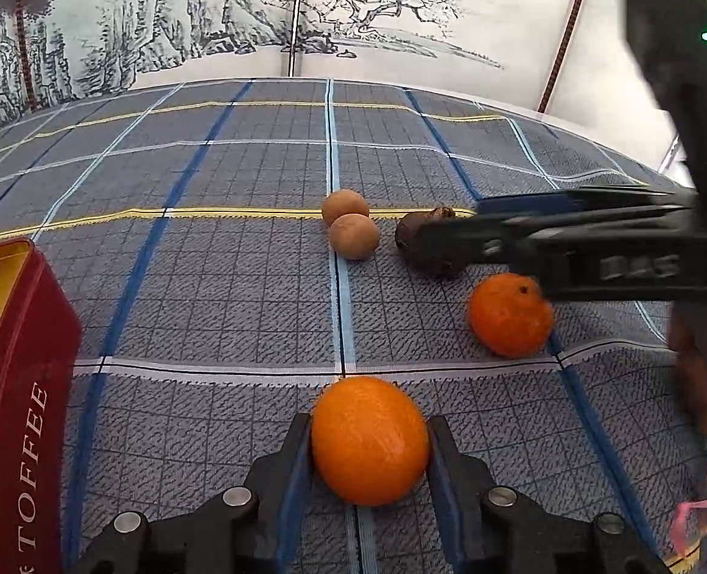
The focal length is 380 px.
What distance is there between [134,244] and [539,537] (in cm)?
21.7

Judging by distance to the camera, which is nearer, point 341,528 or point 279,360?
point 341,528

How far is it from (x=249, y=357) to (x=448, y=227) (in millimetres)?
92

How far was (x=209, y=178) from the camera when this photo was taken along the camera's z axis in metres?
0.236

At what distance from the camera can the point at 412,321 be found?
16.5 centimetres

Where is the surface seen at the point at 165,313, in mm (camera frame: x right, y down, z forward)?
(-84, 10, 153)

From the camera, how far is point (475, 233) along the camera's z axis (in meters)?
0.130

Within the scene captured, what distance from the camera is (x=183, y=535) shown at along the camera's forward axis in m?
0.061

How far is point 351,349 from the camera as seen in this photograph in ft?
0.494

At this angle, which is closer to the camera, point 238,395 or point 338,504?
point 338,504

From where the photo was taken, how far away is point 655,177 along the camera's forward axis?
461mm

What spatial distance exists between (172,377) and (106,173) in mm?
209

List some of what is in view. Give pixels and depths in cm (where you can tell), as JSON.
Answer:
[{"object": "painted screen", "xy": [374, 8], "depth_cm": 50.1}, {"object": "orange", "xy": [371, 441], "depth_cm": 9.0}, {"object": "open red toffee tin", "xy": [8, 404]}, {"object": "checked cloth", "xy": [228, 307], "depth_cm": 15.9}]

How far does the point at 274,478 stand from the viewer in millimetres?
81

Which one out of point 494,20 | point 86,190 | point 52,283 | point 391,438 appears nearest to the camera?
point 391,438

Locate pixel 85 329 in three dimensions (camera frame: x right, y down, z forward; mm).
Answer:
(-124, 16, 140)

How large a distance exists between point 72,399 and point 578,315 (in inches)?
9.87

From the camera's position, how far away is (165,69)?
19.59 inches
